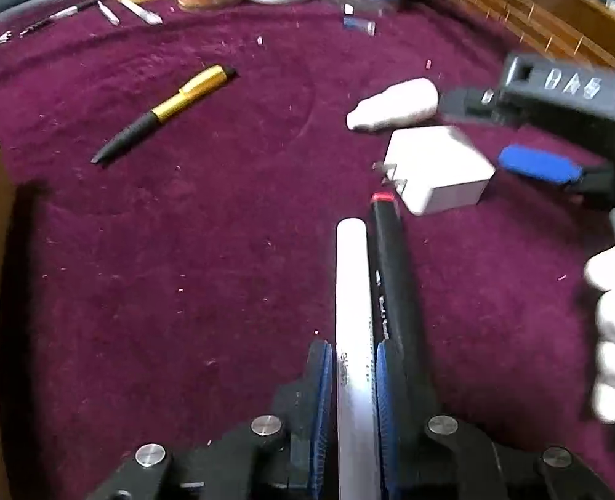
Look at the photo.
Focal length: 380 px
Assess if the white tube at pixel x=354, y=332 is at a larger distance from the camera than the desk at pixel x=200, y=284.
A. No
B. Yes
A. No
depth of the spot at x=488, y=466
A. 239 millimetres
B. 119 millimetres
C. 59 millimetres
C. 59 millimetres
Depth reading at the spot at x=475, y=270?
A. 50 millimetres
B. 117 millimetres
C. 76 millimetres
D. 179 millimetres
D. 179 millimetres
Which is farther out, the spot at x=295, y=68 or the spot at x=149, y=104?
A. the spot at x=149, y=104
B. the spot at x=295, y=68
B. the spot at x=295, y=68
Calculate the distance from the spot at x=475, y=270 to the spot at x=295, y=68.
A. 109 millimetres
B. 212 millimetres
B. 212 millimetres
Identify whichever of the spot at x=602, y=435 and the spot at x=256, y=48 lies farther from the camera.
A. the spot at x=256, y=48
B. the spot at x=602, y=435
A. the spot at x=256, y=48
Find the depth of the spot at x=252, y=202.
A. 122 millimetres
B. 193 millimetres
B. 193 millimetres
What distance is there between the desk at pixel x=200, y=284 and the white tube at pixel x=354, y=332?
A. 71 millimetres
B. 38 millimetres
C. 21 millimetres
A. 71 millimetres
